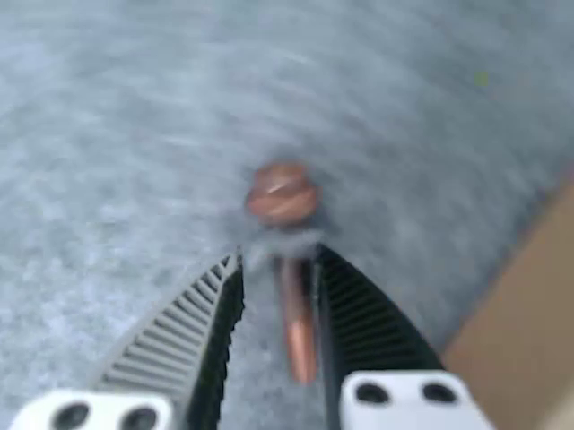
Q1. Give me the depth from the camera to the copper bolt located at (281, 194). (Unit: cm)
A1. 10.8 cm

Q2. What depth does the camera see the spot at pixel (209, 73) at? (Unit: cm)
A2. 10.3 cm

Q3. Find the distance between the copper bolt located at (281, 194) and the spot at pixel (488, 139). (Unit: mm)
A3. 59 mm

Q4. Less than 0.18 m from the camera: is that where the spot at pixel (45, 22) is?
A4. yes

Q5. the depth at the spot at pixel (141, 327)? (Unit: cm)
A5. 9.2 cm

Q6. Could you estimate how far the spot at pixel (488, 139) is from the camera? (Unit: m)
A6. 0.112 m

